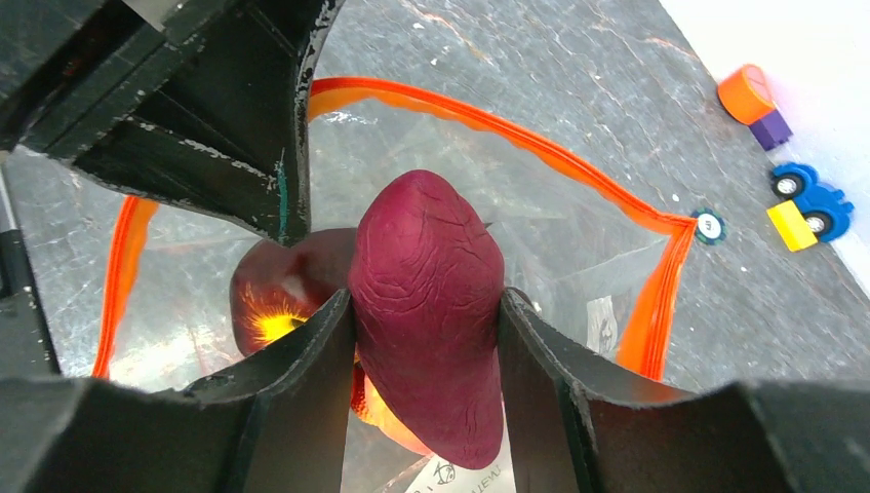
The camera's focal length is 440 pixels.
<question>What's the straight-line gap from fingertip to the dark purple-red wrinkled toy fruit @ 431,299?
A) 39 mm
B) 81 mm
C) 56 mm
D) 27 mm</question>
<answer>D</answer>
